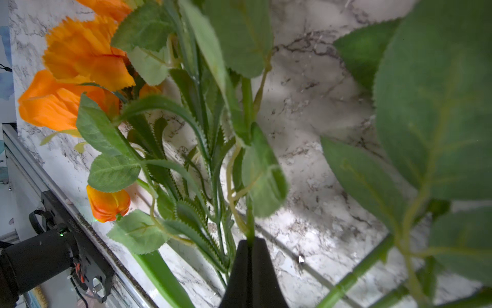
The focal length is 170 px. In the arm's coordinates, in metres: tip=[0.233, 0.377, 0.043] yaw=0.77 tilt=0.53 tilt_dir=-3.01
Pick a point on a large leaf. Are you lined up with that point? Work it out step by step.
Large leaf: pixel (433, 89)
Where the gripper would land: (269, 218)
Error right in the picture ~ 0.061 m
Error up in the picture ~ 0.074 m
Picture right, in the arm's axes = (cos(yaw), sin(yaw)) = (cos(0.77), sin(0.77)) = (0.718, 0.696)
Picture up, in the arm's axes = (-sin(yaw), cos(yaw)) = (-0.696, 0.718)
Move = error right * picture right + error up * picture up = 0.061 * (0.718, 0.696) + 0.074 * (-0.696, 0.718) = (-0.008, 0.096) m
Target = tip + move = (0.233, 0.377) + (-0.008, 0.096) = (0.225, 0.473) m
Length of the move = sqrt((-0.008)**2 + 0.096**2) = 0.096 m
Lined up (within 0.02 m)? 0.096 >= 0.02, so no
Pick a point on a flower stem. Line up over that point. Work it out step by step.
Flower stem: pixel (376, 254)
Where the gripper would land: (269, 218)
Error right in the picture ~ 0.060 m
Error up in the picture ~ 0.007 m (measured parallel to the ground, though from here the point appears below the landing spot)
Picture right, in the arm's axes = (cos(yaw), sin(yaw)) = (cos(0.77), sin(0.77)) = (0.718, 0.696)
Picture up, in the arm's axes = (-sin(yaw), cos(yaw)) = (-0.696, 0.718)
Move = error right * picture right + error up * picture up = 0.060 * (0.718, 0.696) + 0.007 * (-0.696, 0.718) = (0.038, 0.047) m
Target = tip + move = (0.233, 0.377) + (0.038, 0.047) = (0.271, 0.424) m
Length of the move = sqrt(0.038**2 + 0.047**2) = 0.060 m
Lined up before the move (within 0.02 m)? 0.060 >= 0.02, so no
